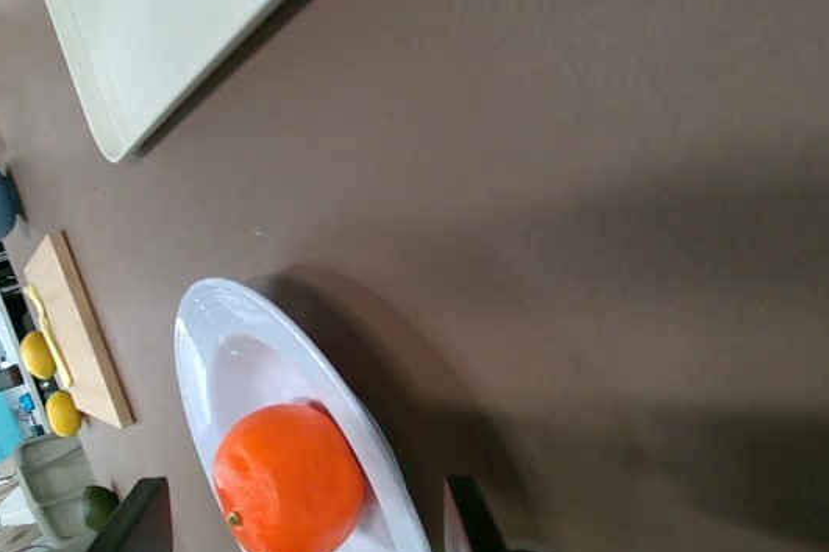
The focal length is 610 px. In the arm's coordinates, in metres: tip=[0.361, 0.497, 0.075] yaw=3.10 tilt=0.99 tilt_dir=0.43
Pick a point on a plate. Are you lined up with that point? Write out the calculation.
Plate: pixel (244, 359)
Where the gripper would land if lowered straight down: (492, 387)
Gap right in the picture: about -0.141 m
Gap up in the picture: about -0.061 m, ignoring height (the point only appears above the landing spot because of the viewpoint)
Picture right, in the arm's axes = (cos(yaw), sin(yaw)) = (cos(3.10), sin(3.10)) = (-0.999, 0.042)
Picture up, in the arm's axes = (-sin(yaw), cos(yaw)) = (-0.042, -0.999)
Move = gap right * picture right + gap up * picture up = -0.141 * (-0.999, 0.042) + (-0.061) * (-0.042, -0.999) = (0.143, 0.055) m
New position = tip + move = (0.361, 0.497) + (0.143, 0.055) = (0.504, 0.552) m
Distance to move = sqrt(0.143^2 + 0.055^2) = 0.153 m
Lined up (within 0.02 m)? 0.153 >= 0.02, so no
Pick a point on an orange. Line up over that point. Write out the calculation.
Orange: pixel (286, 470)
Where the gripper would land if lowered straight down: (492, 387)
Gap right in the picture: about -0.062 m
Gap up in the picture: about -0.061 m
Picture right, in the arm's axes = (cos(yaw), sin(yaw)) = (cos(3.10), sin(3.10)) = (-0.999, 0.042)
Picture up, in the arm's axes = (-sin(yaw), cos(yaw)) = (-0.042, -0.999)
Move = gap right * picture right + gap up * picture up = -0.062 * (-0.999, 0.042) + (-0.061) * (-0.042, -0.999) = (0.065, 0.058) m
New position = tip + move = (0.361, 0.497) + (0.065, 0.058) = (0.426, 0.555) m
Distance to move = sqrt(0.065^2 + 0.058^2) = 0.087 m
Lined up to begin with (within 0.02 m)? 0.087 >= 0.02, so no
